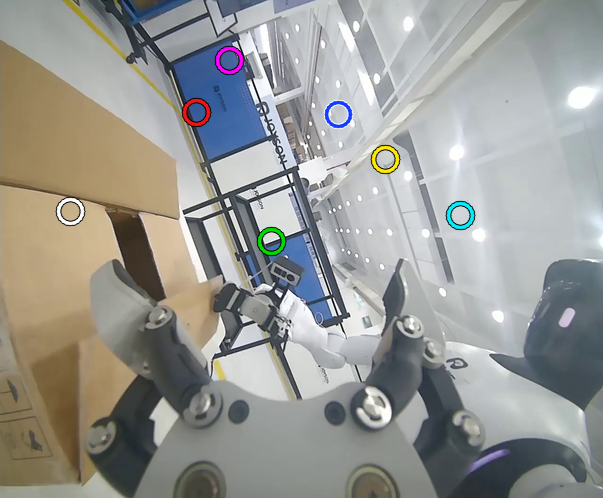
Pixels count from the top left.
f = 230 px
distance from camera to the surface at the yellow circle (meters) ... 5.39
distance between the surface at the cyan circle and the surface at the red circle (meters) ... 5.82
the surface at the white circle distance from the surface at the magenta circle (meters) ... 3.85
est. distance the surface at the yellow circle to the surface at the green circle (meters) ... 3.94
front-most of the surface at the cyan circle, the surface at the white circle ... surface at the white circle
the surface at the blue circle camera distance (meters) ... 5.50
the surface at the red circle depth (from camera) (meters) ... 3.10
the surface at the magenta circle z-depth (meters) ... 2.98
